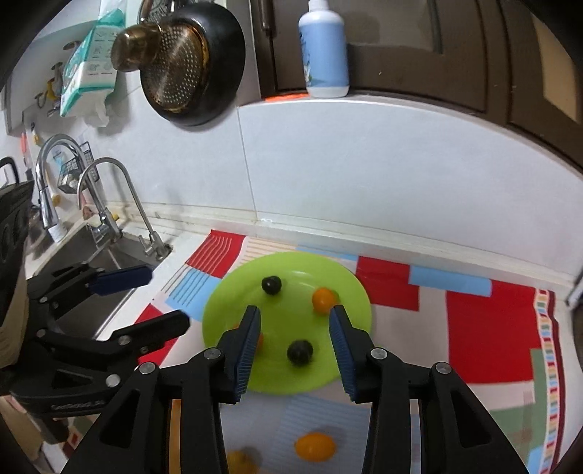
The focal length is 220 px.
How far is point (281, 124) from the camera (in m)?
0.272
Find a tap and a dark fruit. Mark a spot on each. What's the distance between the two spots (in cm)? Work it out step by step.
Tap: at (156, 245), depth ≈ 42.0 cm
Dark fruit: at (300, 351), depth ≈ 22.2 cm
Difference in the image plane ≈ 32.7 cm
Depth difference = 42.0 - 22.2 = 19.8 cm
Total distance = √(difference in the image plane² + depth difference²) = √(32.7² + 19.8²) = 38.2 cm
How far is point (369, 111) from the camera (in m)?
0.222
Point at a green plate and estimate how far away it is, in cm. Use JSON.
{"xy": [290, 318], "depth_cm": 28.5}
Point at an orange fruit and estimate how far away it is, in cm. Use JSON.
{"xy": [308, 443], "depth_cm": 14.7}
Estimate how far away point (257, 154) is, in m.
0.316
